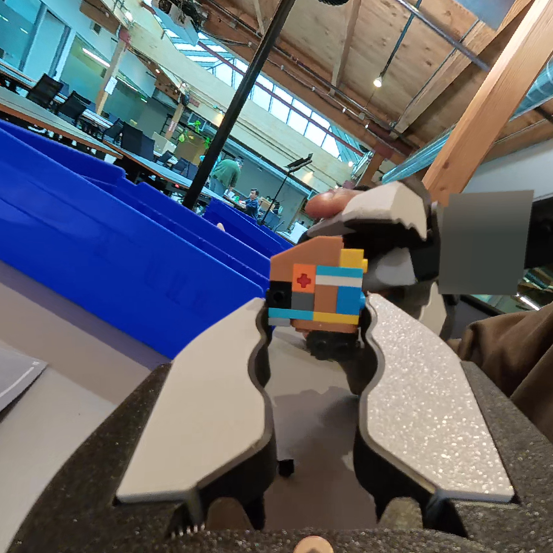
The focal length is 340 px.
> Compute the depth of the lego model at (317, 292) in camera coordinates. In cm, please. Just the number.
11.8
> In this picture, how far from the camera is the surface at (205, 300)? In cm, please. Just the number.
30.1
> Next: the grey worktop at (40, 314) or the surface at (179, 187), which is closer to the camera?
grey worktop at (40, 314)
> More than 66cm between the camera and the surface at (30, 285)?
no
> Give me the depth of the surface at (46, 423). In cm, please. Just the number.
19.2
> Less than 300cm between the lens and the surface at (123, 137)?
no
